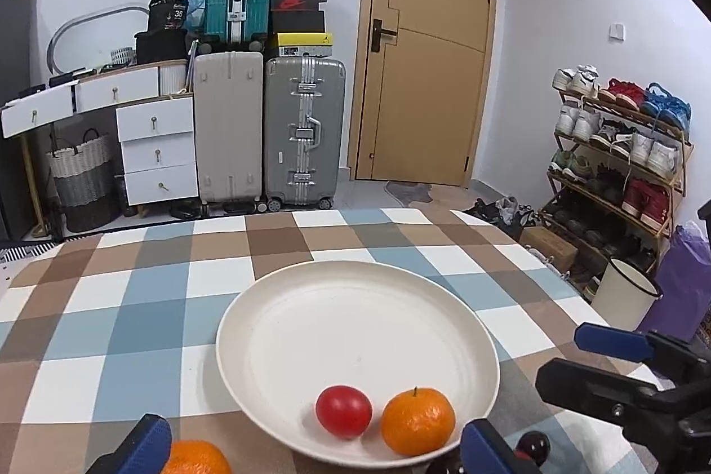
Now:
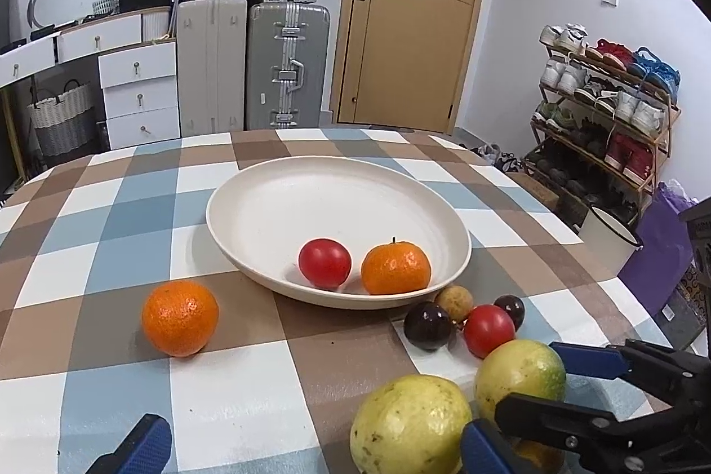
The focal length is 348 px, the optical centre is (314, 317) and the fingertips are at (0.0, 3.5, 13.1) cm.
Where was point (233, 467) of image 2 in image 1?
out of view
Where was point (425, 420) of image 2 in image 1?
out of view
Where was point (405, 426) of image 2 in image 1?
out of view
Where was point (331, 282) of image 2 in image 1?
[350, 434]
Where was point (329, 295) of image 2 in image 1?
[348, 455]
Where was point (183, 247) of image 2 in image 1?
[194, 373]
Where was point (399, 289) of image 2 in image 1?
[420, 450]
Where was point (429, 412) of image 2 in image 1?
out of view
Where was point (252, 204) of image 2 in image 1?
[266, 324]
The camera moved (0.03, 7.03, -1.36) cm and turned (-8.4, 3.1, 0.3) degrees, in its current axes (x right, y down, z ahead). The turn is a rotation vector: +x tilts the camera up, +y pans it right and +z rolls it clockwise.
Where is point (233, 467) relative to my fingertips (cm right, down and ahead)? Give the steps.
Match in image 1: out of view, so can't triangulate
Depth by eye ≈ 17.0 cm
Right of the camera ≈ -4.3 cm
Down from the camera ≈ 8.0 cm
From the fingertips = (right, down, depth) - fingertips = (-4.3, 8.0, 17.0) - (0.0, 3.5, 13.1) = (-4.3, 4.5, 3.9) cm
Between the fingers? no
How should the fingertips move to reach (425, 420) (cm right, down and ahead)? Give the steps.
Match in image 1: out of view, so can't triangulate
Depth by eye ≈ 13.6 cm
Right of the camera ≈ 4.6 cm
Down from the camera ≈ 4.3 cm
From the fingertips = (right, down, depth) - fingertips = (4.6, 4.3, 13.6) - (0.0, 3.5, 13.1) = (4.6, 0.8, 0.5) cm
Between the fingers? maybe
